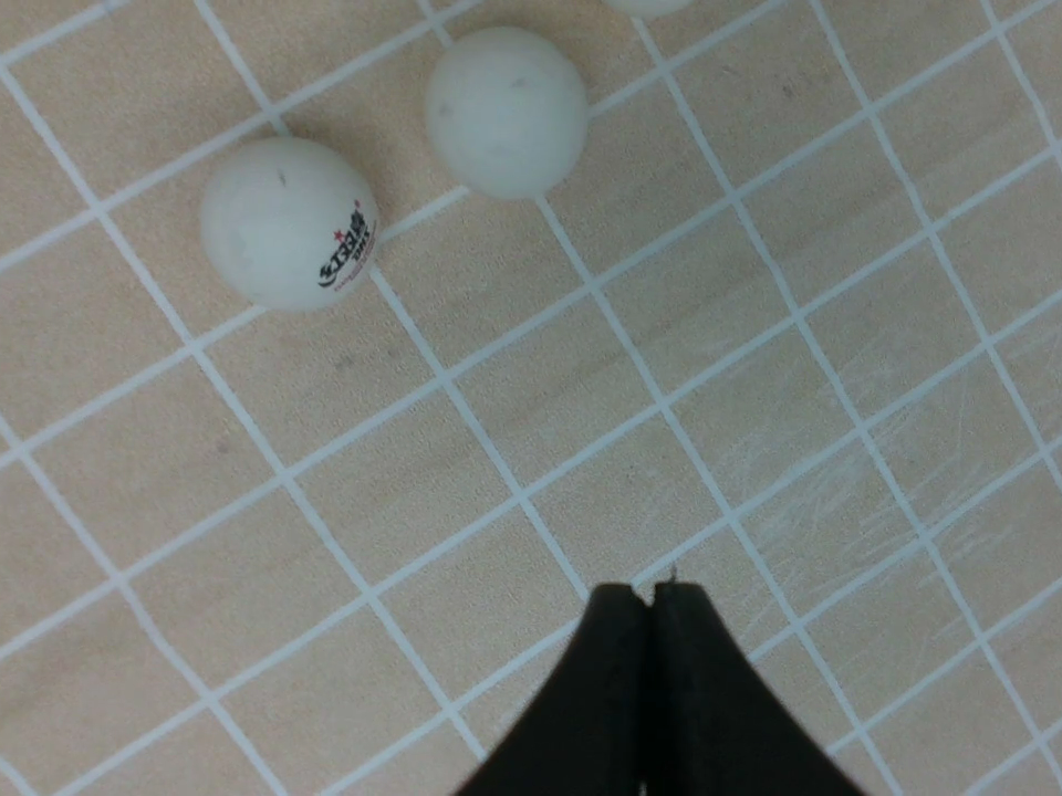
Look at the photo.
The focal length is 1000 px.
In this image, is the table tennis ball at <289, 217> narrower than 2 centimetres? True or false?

False.

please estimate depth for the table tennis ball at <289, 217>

About 0.219 metres.

